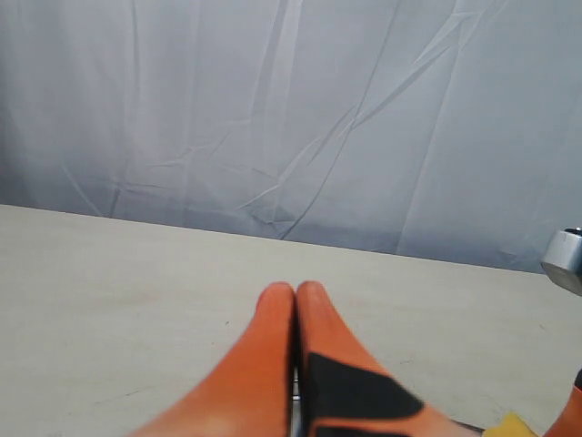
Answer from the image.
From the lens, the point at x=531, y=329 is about 23.8 inches away.
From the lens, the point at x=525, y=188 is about 31.0 inches away.
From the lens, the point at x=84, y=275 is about 20.0 inches away.
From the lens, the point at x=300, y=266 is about 24.9 inches away.
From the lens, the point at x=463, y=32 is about 26.5 inches away.
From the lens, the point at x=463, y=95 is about 28.0 inches away.
